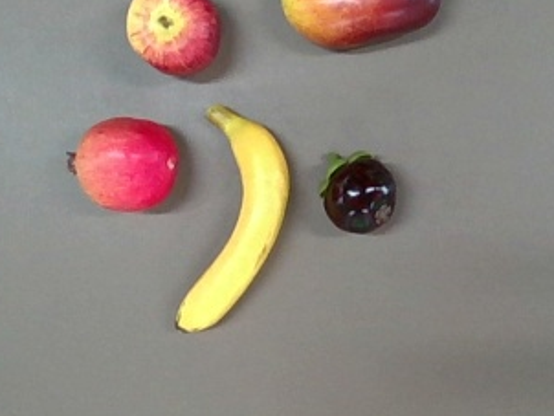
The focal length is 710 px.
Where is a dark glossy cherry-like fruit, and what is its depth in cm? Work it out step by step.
Position in the image: (362, 195)
Edges: (357, 156), (357, 233)
Span in pixels = 233 - 156 = 77 px
Physical span ≈ 6.1 cm
Depth = focal length × physical span / span in pixels = 710 × 6.1 / 77 = 56.2 cm
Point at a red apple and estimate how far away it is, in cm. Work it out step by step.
Position in the image: (175, 28)
Edges: (131, 5), (218, 49)
Span in pixels = √((218 - 131)² + (49 - 5)²) = 97 px
Physical span ≈ 7.0 cm
Depth = focal length × physical span / span in pixels = 710 × 7.0 / 97 = 51.2 cm
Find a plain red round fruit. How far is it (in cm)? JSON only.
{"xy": [127, 164], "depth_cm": 54.1}
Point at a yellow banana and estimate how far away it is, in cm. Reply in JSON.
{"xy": [259, 217], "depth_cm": 57.5}
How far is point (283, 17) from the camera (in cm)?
58.6
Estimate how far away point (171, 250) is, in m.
0.621
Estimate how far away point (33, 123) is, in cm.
60.5
